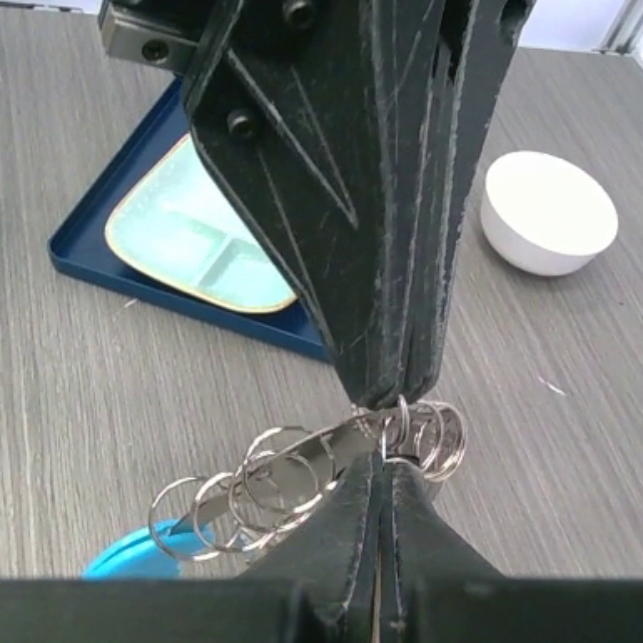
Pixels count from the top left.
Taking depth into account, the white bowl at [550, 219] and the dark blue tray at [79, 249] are 36 centimetres apart.
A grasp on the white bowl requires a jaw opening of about 10 centimetres.
